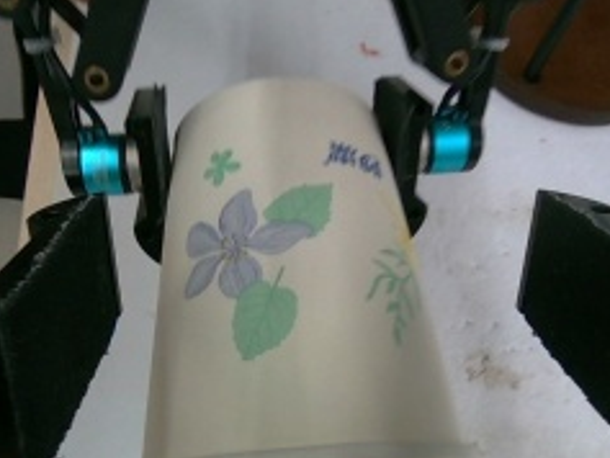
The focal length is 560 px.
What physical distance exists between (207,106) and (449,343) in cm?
14.7

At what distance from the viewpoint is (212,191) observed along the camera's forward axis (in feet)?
0.330

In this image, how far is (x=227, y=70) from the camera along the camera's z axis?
27.0 cm

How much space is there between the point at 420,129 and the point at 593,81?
177 mm

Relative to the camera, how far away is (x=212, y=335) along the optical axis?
8.7 centimetres

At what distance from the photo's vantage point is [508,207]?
9.81 inches

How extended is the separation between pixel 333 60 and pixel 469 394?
0.545ft

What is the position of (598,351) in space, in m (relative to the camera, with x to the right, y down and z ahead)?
(0.045, 0.019, 0.087)

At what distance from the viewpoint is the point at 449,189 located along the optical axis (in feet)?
0.822

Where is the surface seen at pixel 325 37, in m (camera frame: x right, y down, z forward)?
(0.010, -0.095, 0.284)

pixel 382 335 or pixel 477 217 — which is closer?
pixel 382 335

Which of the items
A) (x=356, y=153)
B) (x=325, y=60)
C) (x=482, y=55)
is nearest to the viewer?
(x=356, y=153)

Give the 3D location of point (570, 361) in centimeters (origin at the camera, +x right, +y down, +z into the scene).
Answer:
(4.4, 2.2, 9.4)

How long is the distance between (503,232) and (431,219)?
31 millimetres

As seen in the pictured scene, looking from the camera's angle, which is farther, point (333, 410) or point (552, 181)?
point (552, 181)

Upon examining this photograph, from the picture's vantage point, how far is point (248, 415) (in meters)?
0.076

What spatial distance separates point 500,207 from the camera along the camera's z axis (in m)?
0.249

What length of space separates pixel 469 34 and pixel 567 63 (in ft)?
0.575

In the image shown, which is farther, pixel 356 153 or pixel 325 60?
pixel 325 60

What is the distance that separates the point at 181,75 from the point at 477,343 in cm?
17.8

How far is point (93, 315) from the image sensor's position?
3.56 inches

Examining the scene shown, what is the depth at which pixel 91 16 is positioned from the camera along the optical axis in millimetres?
113

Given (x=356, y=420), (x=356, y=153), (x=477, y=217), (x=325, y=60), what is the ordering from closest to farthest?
1. (x=356, y=420)
2. (x=356, y=153)
3. (x=477, y=217)
4. (x=325, y=60)
